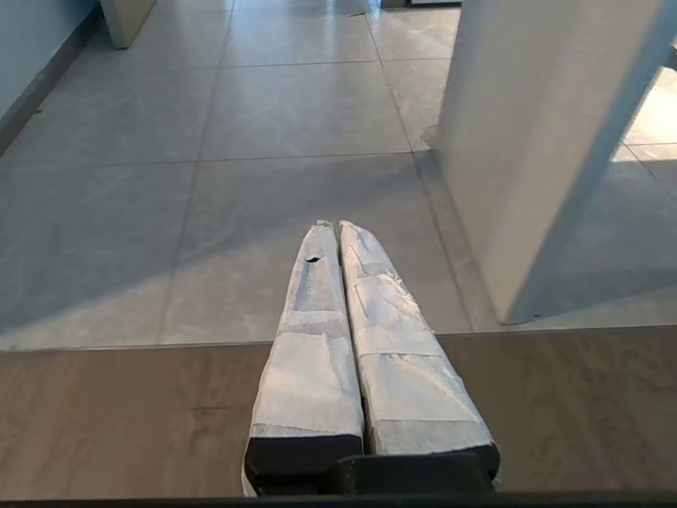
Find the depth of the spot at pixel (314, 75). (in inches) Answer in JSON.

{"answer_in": 66}

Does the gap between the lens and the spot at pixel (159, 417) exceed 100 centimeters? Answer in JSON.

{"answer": false}

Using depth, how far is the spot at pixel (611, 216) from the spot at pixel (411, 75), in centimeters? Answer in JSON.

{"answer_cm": 85}

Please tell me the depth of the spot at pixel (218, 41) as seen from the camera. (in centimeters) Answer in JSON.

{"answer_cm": 189}

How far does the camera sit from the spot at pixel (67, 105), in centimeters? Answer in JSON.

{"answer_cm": 149}

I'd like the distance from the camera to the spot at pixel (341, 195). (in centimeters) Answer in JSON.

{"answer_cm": 119}

